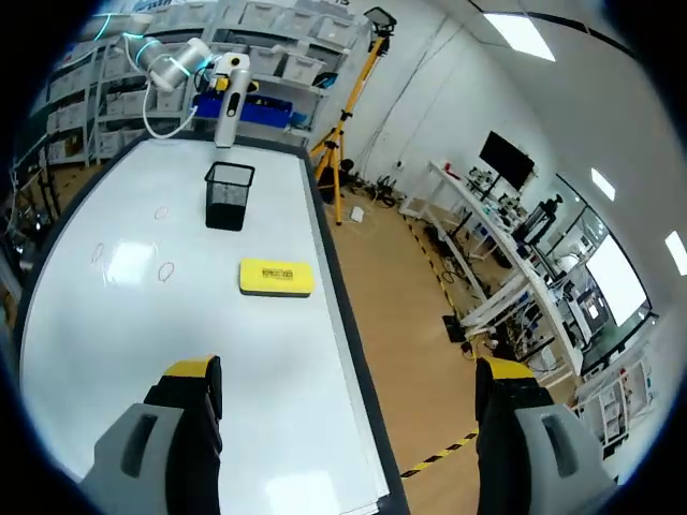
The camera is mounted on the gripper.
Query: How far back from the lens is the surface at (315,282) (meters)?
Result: roughly 0.368 meters
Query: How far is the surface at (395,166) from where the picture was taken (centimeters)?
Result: roughly 276.3 centimeters
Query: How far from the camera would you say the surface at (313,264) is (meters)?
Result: roughly 0.394 meters
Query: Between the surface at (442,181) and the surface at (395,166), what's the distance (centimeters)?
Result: roughly 70.2 centimeters
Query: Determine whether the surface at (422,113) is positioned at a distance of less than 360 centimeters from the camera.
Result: yep
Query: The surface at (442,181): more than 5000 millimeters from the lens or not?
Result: nope
